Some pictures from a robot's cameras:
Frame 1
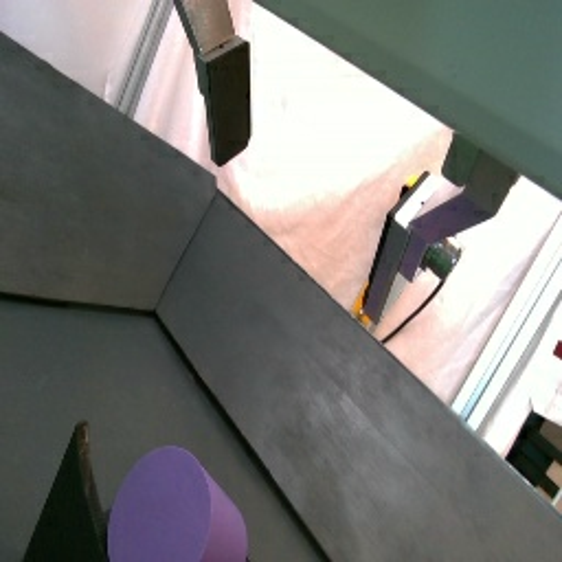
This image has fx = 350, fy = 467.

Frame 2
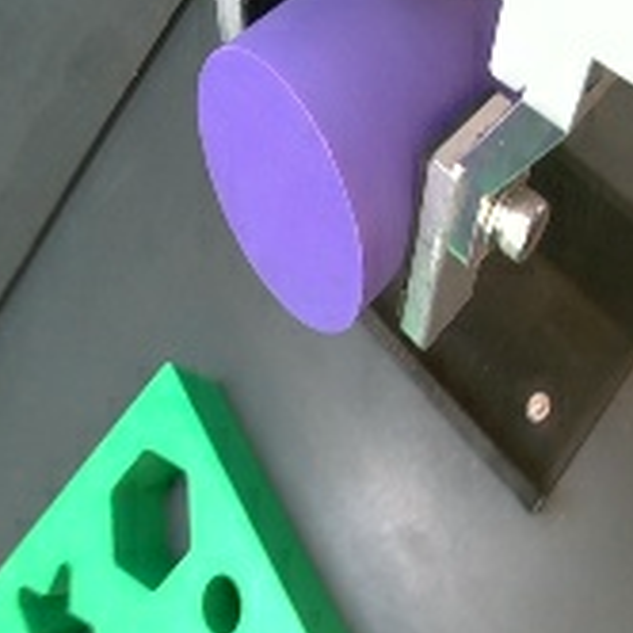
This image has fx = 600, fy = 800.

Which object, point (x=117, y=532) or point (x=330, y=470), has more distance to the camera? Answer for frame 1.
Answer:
point (x=330, y=470)
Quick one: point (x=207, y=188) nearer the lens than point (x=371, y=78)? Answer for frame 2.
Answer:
no
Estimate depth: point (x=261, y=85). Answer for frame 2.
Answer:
approx. 117 mm
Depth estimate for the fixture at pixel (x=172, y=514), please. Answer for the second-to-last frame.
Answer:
approx. 158 mm
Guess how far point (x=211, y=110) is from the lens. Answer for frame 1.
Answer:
approx. 142 mm
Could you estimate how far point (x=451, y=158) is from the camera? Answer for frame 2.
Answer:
approx. 105 mm
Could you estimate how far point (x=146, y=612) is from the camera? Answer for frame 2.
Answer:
approx. 291 mm
